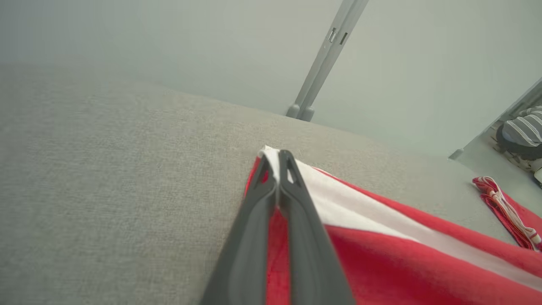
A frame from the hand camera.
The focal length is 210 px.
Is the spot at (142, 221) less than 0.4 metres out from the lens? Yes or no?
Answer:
yes
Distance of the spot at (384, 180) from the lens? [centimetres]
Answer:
31.3
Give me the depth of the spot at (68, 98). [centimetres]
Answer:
22.2
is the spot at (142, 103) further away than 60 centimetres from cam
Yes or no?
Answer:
no
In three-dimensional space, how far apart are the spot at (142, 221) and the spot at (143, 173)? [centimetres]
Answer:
4.8
